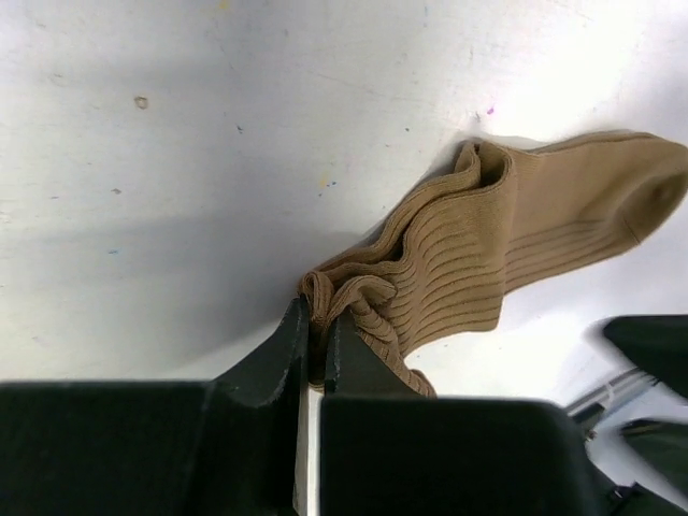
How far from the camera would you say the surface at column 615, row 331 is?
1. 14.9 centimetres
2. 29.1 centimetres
1
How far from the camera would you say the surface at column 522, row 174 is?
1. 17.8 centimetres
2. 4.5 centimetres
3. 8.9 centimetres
1
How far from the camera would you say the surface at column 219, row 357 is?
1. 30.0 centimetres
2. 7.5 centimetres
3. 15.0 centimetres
3
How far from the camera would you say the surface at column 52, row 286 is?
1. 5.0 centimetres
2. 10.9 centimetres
2
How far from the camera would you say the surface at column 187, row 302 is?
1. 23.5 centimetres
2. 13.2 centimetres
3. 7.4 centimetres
2
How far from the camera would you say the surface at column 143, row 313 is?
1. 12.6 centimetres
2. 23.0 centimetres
1
